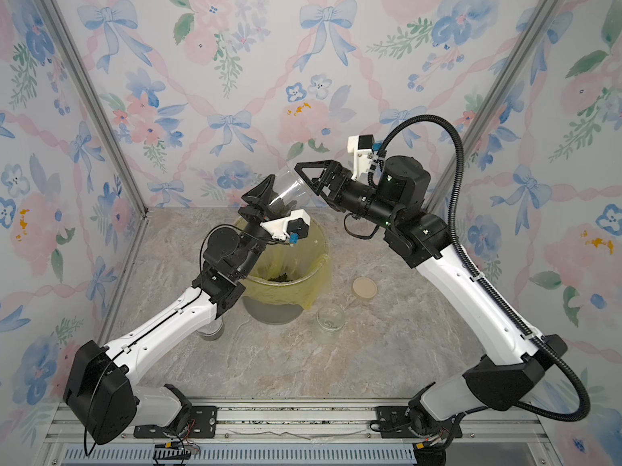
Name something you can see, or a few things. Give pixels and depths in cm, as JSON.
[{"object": "beige round jar lid", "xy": [364, 287], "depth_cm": 99.4}, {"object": "yellow plastic bin liner", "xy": [289, 275], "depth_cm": 96.8}]
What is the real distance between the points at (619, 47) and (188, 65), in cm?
96.2
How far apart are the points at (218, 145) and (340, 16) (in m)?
0.517
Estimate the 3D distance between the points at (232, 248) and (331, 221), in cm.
77.0
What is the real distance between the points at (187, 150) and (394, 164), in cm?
78.9
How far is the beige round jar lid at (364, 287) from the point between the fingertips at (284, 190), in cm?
52.4
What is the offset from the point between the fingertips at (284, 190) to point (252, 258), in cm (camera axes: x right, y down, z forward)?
-6.5, 14.3, -5.5
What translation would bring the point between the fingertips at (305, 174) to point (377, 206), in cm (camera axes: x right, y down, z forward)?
11.4, 7.8, -9.7
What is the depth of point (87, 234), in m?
0.904
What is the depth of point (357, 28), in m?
0.788
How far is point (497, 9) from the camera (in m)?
0.748
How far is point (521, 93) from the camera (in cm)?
82.3
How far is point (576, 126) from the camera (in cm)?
67.2
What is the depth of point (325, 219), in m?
1.207
